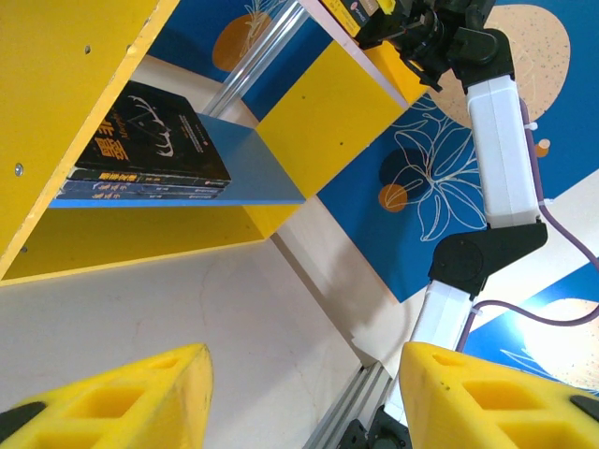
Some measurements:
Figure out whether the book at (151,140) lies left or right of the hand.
The answer is left.
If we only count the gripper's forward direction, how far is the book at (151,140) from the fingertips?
It's 0.33 m.
